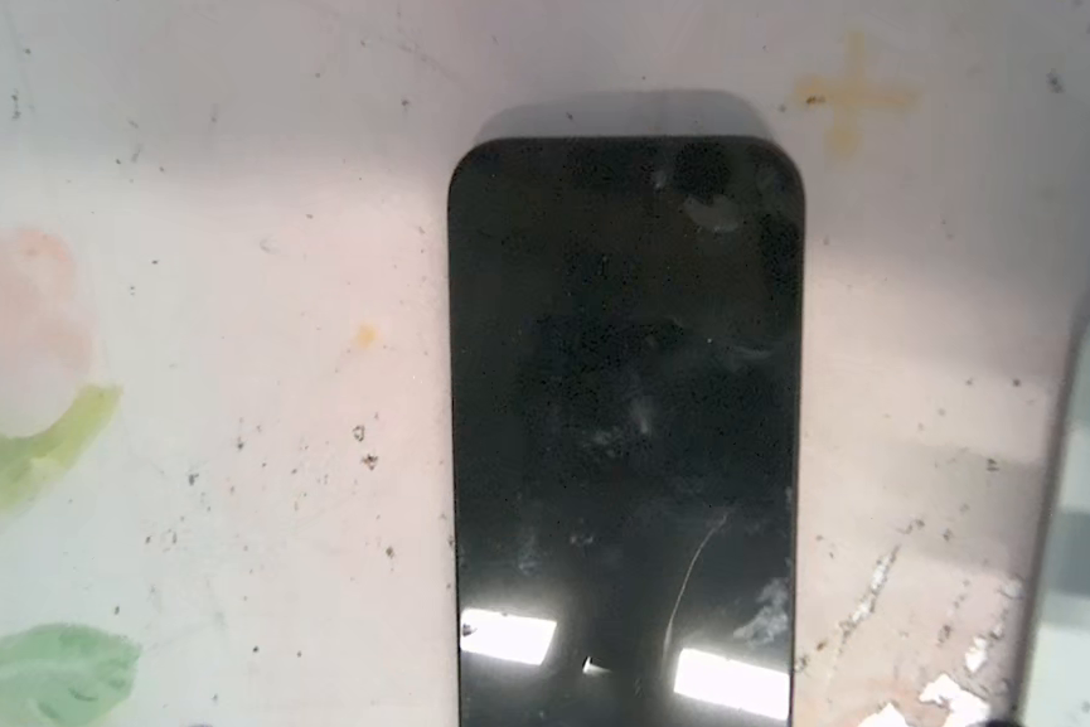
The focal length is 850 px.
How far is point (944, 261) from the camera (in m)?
0.17
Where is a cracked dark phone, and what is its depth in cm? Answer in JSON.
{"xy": [626, 248], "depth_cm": 17.2}
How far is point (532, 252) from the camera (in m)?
0.17
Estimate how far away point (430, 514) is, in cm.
19.1
